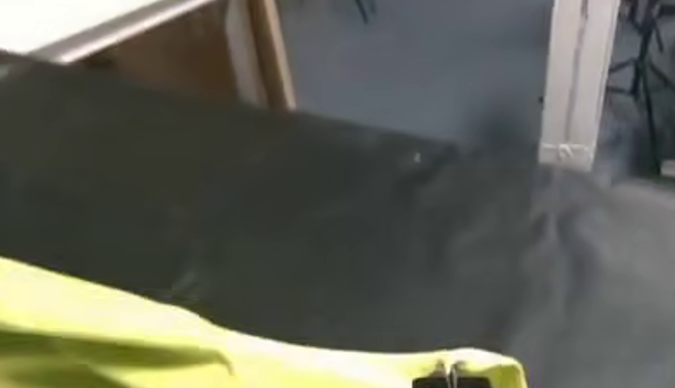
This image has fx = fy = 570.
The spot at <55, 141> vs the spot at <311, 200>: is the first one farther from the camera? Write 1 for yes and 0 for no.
1
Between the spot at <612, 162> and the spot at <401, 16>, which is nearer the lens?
The spot at <612, 162>.
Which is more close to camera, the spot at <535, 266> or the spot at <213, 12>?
The spot at <535, 266>.
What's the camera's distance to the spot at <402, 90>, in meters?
Approx. 2.53 m.
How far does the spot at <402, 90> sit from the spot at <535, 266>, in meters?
Approx. 2.21 m.
